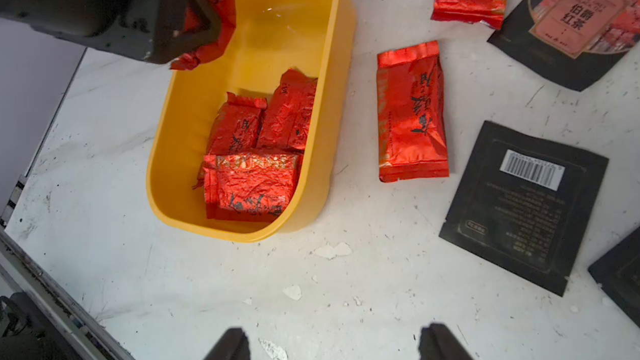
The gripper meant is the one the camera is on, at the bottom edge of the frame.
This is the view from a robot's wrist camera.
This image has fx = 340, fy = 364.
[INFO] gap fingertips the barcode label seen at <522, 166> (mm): 197
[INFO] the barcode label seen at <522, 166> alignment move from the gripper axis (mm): right: 130 and down: 27
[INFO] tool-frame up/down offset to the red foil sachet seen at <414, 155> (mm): down: 33
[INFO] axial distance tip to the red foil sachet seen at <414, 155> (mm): 171
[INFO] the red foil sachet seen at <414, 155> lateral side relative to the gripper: right
